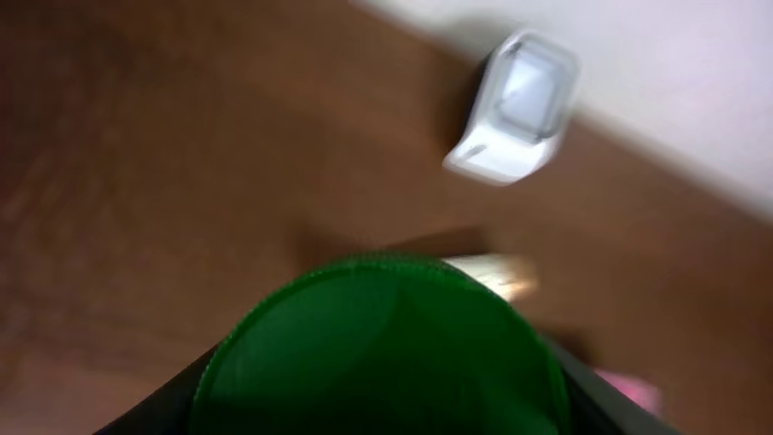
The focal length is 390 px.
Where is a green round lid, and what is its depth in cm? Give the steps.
Location: (382, 349)
Edge pixels: (221, 345), (544, 345)
Size in the image = 544 - 221 = 323 px
Physical size ≈ 5.9 cm
Depth = focal length × physical size / size in the image = 390 × 5.9 / 323 = 7.1 cm
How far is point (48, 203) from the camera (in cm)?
31.6
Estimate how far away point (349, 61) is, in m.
0.426
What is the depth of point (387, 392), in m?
0.070
